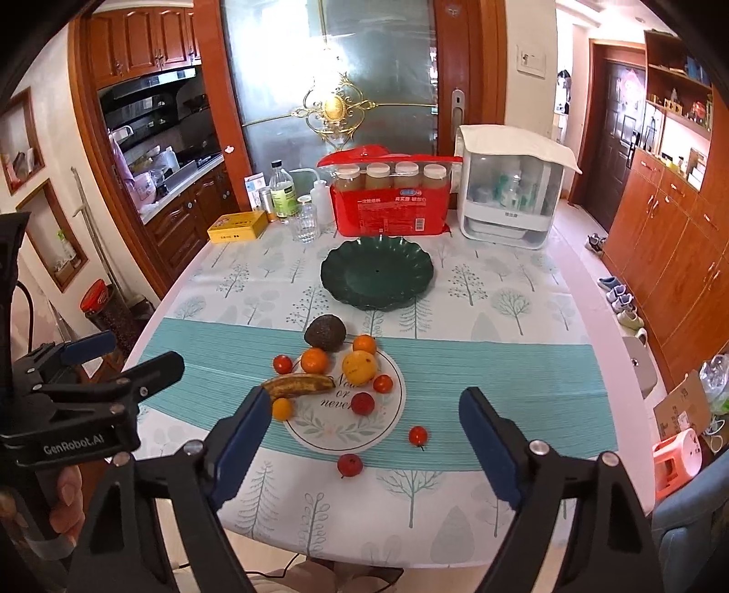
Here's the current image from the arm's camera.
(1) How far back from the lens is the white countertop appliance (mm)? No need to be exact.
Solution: The white countertop appliance has a depth from the camera of 525mm.
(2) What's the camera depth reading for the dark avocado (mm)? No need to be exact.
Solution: The range from the camera to the dark avocado is 448mm.
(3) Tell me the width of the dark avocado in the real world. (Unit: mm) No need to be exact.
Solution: A grasp on the dark avocado requires a jaw opening of about 63mm.
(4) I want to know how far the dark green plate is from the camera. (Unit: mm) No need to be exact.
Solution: The dark green plate has a depth from the camera of 603mm.
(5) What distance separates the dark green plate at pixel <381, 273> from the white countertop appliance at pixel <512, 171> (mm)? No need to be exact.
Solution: Taking depth into account, the dark green plate at pixel <381, 273> and the white countertop appliance at pixel <512, 171> are 403mm apart.
